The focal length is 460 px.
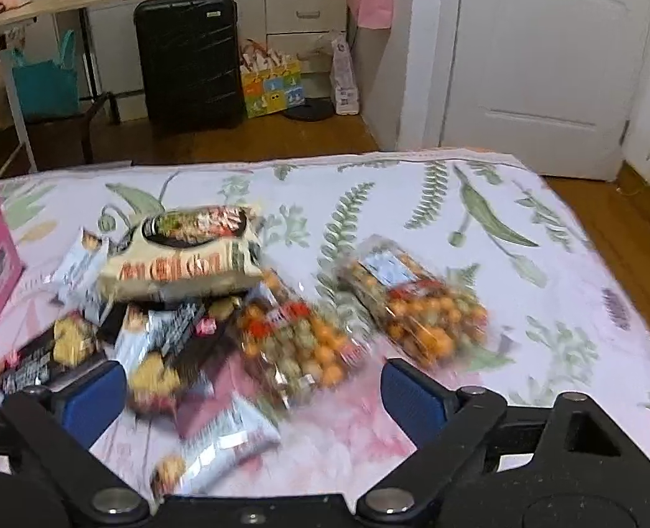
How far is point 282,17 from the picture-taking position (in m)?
1.693

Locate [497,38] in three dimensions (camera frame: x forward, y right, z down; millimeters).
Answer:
(1257, 564, -690)

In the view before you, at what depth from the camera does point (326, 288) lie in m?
0.449

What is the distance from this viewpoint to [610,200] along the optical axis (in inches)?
61.95

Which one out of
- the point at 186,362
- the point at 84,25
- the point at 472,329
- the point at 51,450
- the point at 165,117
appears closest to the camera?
the point at 51,450

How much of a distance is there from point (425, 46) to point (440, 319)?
3.755 feet

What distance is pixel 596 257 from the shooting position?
0.516 meters

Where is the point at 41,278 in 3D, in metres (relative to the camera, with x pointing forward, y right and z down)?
(0.439, -0.308, 0.017)

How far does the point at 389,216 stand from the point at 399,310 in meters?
0.180

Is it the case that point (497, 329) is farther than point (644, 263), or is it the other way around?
point (644, 263)

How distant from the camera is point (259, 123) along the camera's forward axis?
177.1 cm

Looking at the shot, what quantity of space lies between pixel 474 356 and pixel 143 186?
46.1 centimetres

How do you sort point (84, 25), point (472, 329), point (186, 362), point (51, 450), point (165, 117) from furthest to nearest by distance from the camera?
point (165, 117) → point (84, 25) → point (472, 329) → point (186, 362) → point (51, 450)

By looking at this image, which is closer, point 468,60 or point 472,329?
point 472,329

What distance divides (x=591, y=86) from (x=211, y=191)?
1476 millimetres

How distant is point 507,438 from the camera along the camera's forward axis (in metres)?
0.085

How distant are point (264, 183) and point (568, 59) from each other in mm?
1307

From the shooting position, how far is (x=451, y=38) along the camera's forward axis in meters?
1.257

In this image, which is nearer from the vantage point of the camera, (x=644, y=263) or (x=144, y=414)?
(x=144, y=414)

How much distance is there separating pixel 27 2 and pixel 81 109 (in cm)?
65.1

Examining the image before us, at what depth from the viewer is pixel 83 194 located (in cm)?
56.8

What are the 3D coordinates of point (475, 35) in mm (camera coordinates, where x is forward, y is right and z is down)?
(1252, 486, -688)

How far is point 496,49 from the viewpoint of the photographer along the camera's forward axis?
1282 millimetres
